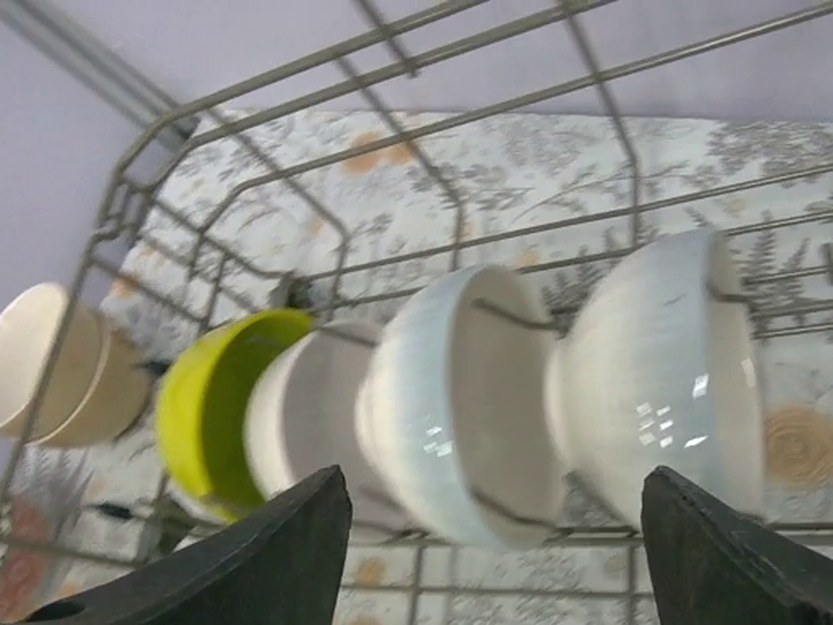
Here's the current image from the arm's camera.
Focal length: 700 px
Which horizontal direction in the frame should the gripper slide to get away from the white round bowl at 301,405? right
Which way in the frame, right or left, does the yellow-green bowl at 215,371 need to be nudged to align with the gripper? right
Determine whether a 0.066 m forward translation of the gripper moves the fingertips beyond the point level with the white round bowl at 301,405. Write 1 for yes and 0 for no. 0
